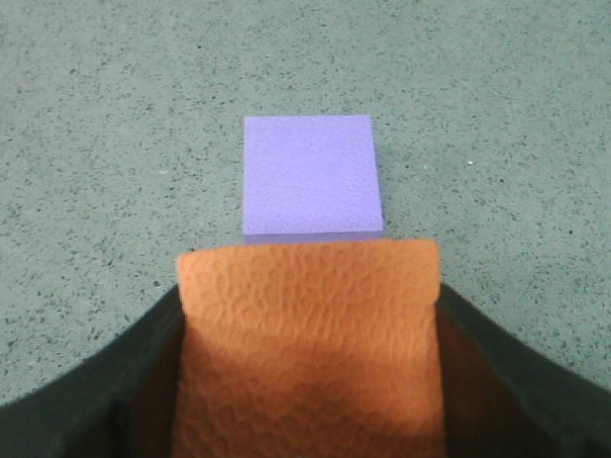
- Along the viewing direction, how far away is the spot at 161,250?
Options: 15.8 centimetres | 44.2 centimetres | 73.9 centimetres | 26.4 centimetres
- 26.4 centimetres
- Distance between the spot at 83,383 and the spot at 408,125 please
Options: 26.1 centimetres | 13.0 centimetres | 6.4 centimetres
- 26.1 centimetres
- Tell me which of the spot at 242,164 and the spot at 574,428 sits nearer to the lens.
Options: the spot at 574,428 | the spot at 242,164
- the spot at 574,428
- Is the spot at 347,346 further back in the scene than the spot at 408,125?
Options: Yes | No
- No
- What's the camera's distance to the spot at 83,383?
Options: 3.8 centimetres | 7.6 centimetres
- 7.6 centimetres
